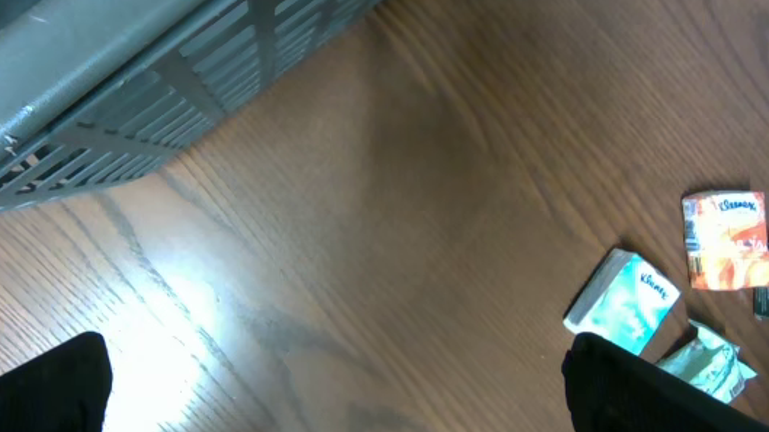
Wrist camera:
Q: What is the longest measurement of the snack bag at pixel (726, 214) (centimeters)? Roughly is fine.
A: 7 cm
